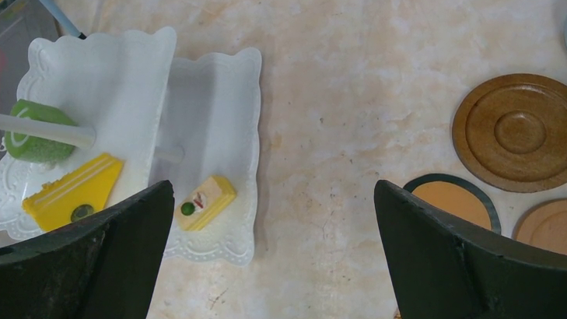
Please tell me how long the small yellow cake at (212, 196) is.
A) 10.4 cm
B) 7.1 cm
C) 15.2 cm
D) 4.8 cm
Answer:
B) 7.1 cm
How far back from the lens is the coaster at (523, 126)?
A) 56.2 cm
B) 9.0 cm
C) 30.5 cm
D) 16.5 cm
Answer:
C) 30.5 cm
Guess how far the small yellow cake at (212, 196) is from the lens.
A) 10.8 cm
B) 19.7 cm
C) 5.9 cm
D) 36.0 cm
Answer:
D) 36.0 cm
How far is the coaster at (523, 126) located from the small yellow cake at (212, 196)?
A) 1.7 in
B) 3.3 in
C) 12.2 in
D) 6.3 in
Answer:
C) 12.2 in
